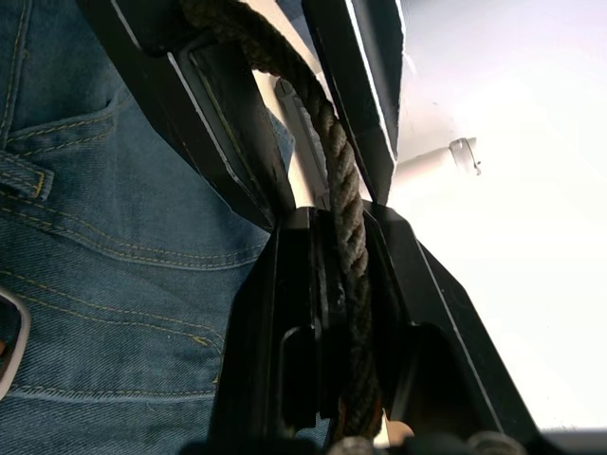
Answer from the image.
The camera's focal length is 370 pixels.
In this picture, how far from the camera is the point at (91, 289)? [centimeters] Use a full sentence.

In camera coordinates, the point at (91, 289) has a depth of 18.3 centimeters.

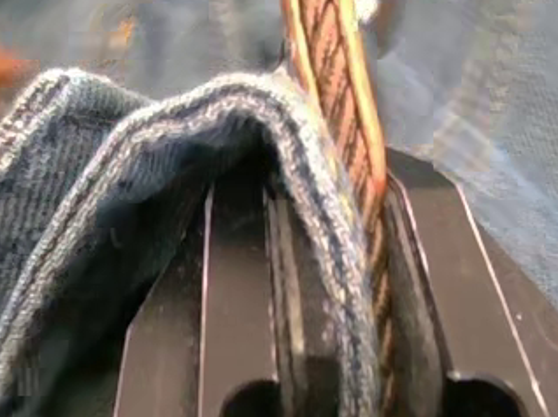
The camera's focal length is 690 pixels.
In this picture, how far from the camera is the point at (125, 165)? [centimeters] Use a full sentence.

In camera coordinates, the point at (125, 165) has a depth of 7.0 centimeters.

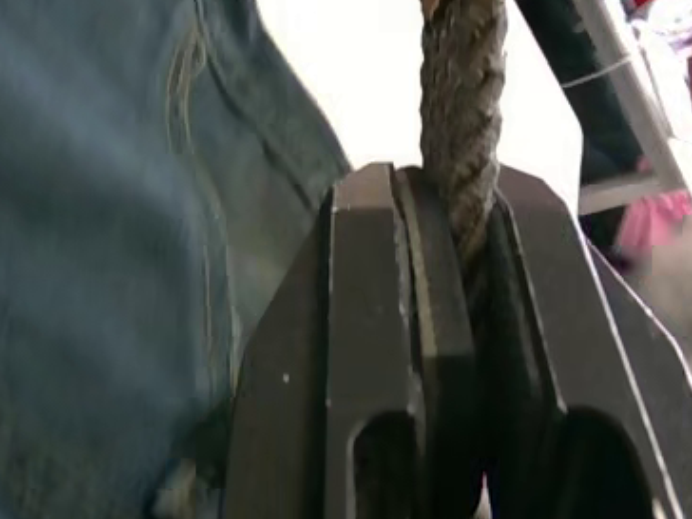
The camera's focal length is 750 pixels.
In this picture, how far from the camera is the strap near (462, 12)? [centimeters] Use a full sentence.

In camera coordinates, the strap near (462, 12) has a depth of 7.4 centimeters.

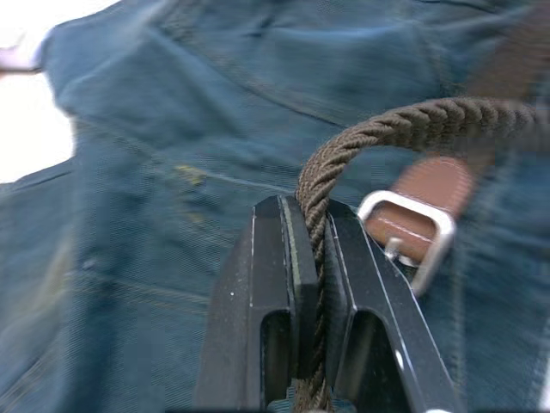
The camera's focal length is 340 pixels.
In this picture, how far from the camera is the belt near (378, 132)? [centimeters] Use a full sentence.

In camera coordinates, the belt near (378, 132) has a depth of 7.9 centimeters.

